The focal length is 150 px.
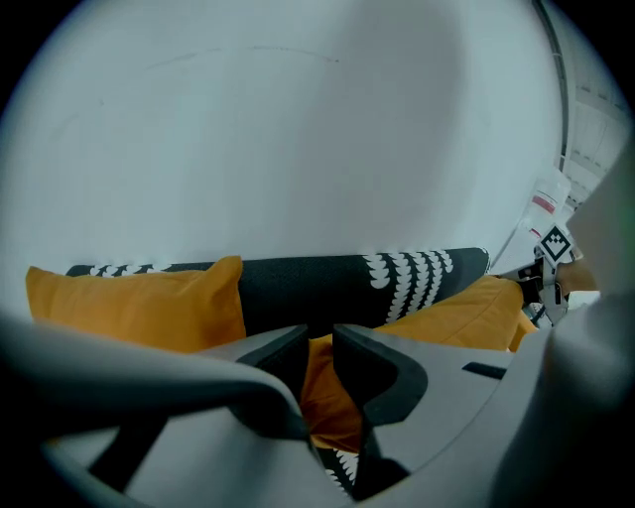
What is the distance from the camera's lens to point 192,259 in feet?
0.647

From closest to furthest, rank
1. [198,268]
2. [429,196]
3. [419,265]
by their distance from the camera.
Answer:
1. [198,268]
2. [429,196]
3. [419,265]

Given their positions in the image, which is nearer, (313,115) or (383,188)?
(313,115)

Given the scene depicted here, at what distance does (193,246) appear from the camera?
0.189 m

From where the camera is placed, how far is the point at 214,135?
12.3 cm

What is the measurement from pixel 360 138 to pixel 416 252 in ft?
0.937

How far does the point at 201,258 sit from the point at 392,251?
14.16 inches

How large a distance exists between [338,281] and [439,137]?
309mm

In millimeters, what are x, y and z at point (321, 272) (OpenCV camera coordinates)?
(5, 32, 242)

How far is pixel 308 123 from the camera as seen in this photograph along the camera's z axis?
14.3 cm

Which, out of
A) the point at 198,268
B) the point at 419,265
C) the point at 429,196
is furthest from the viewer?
the point at 419,265

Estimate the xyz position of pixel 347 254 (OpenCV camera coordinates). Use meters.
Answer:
(0.055, 0.003, 0.278)

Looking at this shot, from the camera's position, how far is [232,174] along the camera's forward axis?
0.509 feet

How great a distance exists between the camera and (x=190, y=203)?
157 mm

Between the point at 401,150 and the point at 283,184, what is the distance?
0.183 metres

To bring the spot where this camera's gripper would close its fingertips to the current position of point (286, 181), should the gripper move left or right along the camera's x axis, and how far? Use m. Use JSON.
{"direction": "left", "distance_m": 0.049}

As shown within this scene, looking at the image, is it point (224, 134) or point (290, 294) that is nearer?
point (224, 134)

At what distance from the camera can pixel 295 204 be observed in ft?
0.655

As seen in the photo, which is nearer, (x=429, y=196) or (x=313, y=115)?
(x=313, y=115)

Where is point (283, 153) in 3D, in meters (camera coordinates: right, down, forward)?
(-0.042, -0.119, 0.158)

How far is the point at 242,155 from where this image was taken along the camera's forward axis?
0.480ft

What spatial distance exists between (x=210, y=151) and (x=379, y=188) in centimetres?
23.5

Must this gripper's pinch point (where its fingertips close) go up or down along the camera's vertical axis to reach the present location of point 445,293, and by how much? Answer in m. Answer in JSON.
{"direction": "down", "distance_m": 0.071}

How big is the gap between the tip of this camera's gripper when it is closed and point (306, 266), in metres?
0.137

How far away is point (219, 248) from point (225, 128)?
0.162 metres

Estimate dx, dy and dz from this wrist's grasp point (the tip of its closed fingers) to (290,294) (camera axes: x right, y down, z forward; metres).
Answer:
(-0.051, 0.010, 0.111)

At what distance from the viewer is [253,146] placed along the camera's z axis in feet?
0.472
